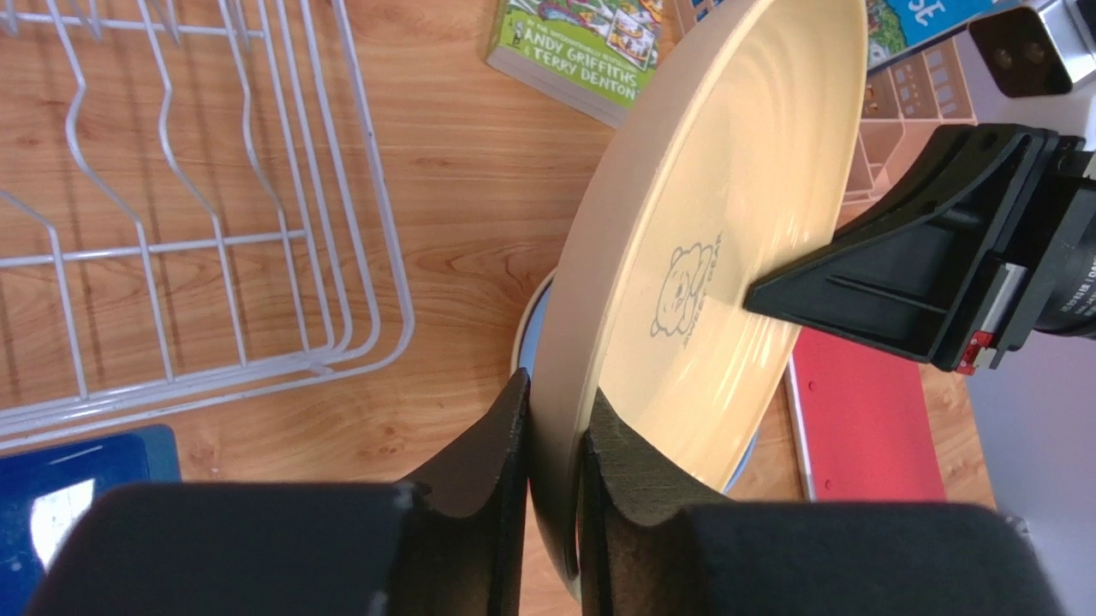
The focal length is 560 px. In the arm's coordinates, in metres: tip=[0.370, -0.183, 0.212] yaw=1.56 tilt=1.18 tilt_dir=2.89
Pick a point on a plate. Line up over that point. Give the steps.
Plate: pixel (721, 244)
Going straight down, the gripper lands at: (379, 417)
Gap right in the picture ~ 0.073 m
Gap up in the picture ~ 0.057 m
Picture right, in the arm's axes = (cos(yaw), sin(yaw)) = (cos(1.56), sin(1.56)) = (0.011, 1.000)
Picture up, in the arm's axes = (-sin(yaw), cos(yaw)) = (-1.000, 0.011)
Move = gap right * picture right + gap up * picture up = 0.073 * (0.011, 1.000) + 0.057 * (-1.000, 0.011) = (-0.056, 0.074) m
Goal = tip + move = (0.370, -0.183) + (-0.056, 0.074) = (0.314, -0.109) m
Length of the move = sqrt((-0.056)**2 + 0.074**2) = 0.093 m
Lined up already (within 0.02 m)? 0.093 >= 0.02, so no
